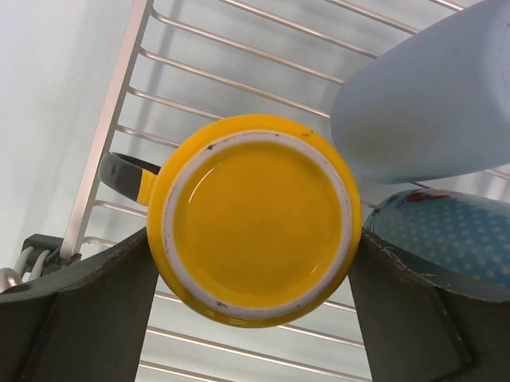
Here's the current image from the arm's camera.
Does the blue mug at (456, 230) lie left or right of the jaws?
right
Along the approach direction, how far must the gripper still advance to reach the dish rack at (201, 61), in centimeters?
14.3 centimeters
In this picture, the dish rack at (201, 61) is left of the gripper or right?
left
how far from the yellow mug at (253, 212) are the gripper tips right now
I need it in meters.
0.038 meters
